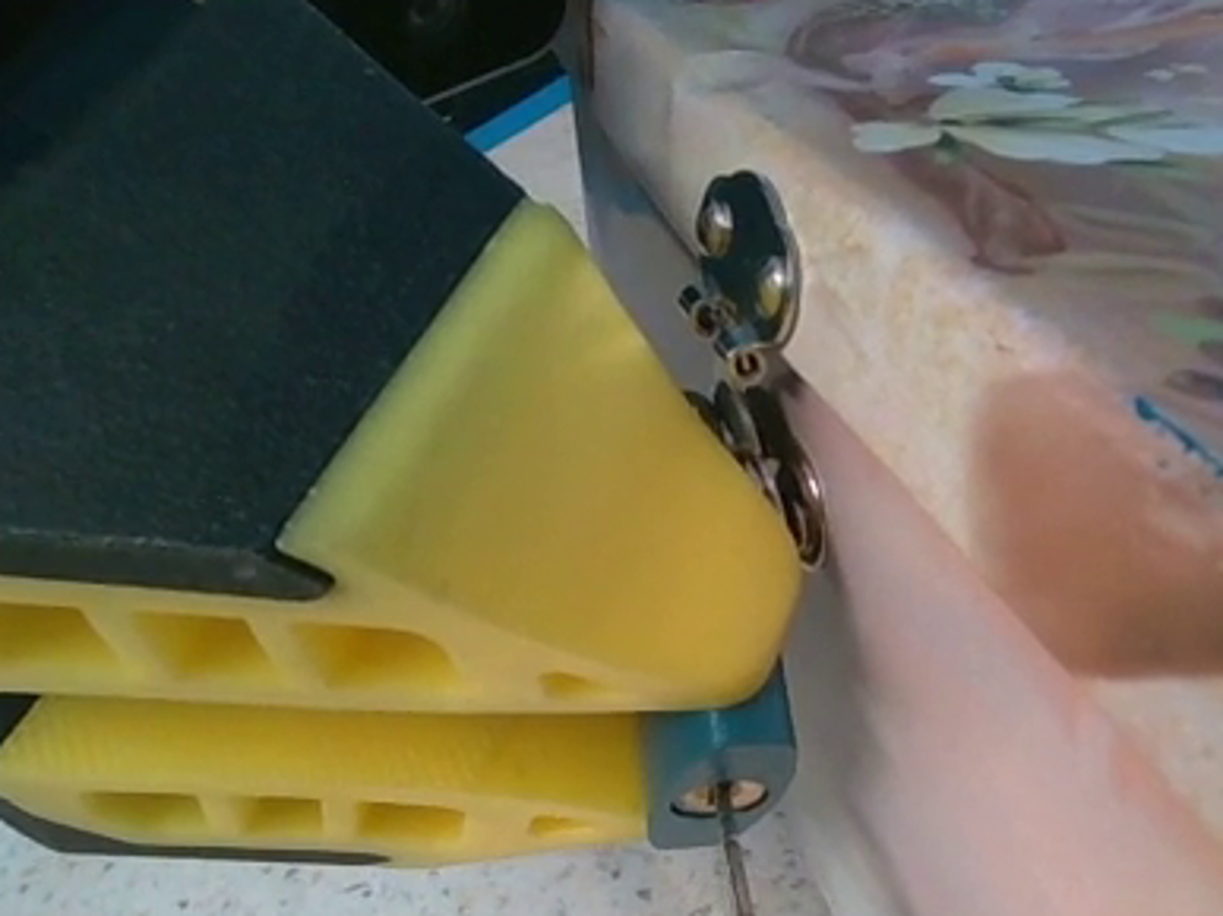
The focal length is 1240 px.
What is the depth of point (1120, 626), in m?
0.07
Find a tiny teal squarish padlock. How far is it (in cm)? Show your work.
Position in the image: (709, 762)
Edge pixels: (647, 766), (794, 749)
Size in the image = √((794 − 647)² + (766 − 749)²) = 148 px
True size ≈ 1.3 cm
Depth = focal length × true size / size in the image = 1240 × 1.3 / 148 = 10.9 cm
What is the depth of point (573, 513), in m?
0.09
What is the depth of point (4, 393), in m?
0.07
